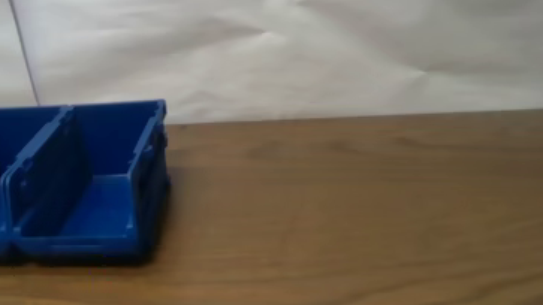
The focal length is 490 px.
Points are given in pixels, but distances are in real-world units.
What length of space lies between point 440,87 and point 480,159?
122mm

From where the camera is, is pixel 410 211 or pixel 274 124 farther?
pixel 274 124

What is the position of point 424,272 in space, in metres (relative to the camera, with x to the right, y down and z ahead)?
(0.110, 0.089, 0.369)

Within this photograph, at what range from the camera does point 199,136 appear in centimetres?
58.7

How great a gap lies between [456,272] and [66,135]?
34.7cm

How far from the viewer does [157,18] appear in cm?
55.5

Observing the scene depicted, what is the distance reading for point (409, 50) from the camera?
58.7cm

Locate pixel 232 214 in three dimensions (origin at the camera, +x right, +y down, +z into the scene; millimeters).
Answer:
(-36, 56, 439)

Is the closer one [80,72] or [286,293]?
[286,293]

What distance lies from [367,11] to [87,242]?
392 mm

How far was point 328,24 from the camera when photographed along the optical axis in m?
0.569

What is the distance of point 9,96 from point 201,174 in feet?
0.936

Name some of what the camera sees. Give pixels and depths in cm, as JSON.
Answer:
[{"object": "white wall", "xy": [335, 14], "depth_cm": 56.5}, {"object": "tray", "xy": [94, 216], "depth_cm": 43.1}]

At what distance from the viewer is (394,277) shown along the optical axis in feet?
1.195

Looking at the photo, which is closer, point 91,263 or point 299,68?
point 91,263

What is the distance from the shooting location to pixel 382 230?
415 millimetres

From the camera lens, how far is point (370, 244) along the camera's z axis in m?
0.400

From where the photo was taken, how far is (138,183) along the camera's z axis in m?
0.361
